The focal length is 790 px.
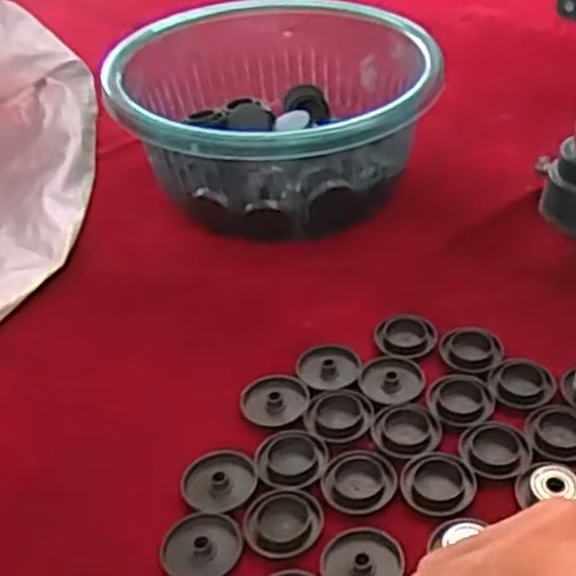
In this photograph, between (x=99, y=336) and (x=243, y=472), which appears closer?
(x=243, y=472)

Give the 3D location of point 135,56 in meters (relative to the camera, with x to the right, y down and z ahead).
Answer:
(-0.102, -0.156, 0.557)

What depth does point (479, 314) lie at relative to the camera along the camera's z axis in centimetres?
44.5

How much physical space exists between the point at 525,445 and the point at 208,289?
0.686 ft

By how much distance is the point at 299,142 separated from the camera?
442 mm

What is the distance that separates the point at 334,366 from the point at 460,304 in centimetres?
9.0

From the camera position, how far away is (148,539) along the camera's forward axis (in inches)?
13.77

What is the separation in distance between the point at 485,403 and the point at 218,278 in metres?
0.18

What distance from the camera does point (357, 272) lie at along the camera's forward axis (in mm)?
480

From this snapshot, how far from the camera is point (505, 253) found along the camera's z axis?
0.49 metres

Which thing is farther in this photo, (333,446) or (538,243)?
(538,243)

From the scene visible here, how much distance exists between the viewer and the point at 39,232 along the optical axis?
19.99 inches

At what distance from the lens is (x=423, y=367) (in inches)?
16.14

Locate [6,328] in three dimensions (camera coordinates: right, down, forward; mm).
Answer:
(-153, 22, 460)

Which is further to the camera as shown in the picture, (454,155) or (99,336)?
(454,155)

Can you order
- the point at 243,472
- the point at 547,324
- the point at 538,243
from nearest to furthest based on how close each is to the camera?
1. the point at 243,472
2. the point at 547,324
3. the point at 538,243

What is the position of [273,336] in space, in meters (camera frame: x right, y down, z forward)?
(-0.007, 0.027, 0.444)

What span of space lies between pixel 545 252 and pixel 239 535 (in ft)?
0.88

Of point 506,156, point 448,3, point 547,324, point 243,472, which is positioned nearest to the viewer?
point 243,472

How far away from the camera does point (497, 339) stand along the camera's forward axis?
0.42m

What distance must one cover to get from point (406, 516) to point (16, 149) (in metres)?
0.39

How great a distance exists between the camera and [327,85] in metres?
0.61

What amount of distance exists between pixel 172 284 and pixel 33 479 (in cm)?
14.5
